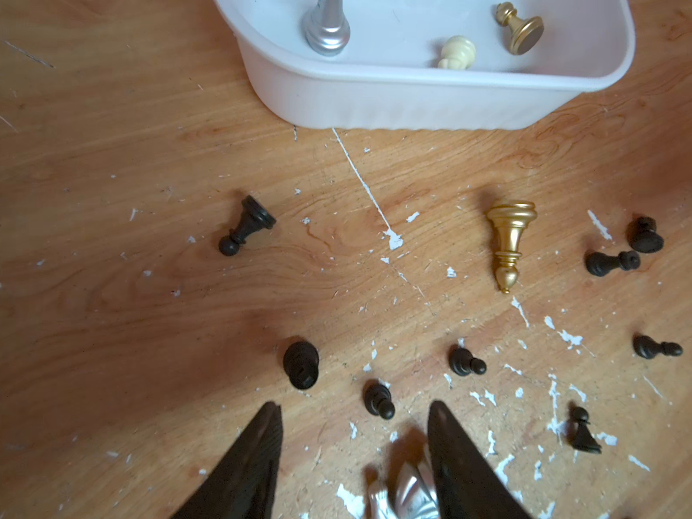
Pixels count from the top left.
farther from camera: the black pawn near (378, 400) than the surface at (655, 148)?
no
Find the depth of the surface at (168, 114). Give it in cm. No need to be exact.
17 cm
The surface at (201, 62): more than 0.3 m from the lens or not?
no
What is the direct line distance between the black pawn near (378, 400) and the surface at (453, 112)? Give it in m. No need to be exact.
0.16 m
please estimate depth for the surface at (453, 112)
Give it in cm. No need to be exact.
18 cm
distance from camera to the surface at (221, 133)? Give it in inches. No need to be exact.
7 in
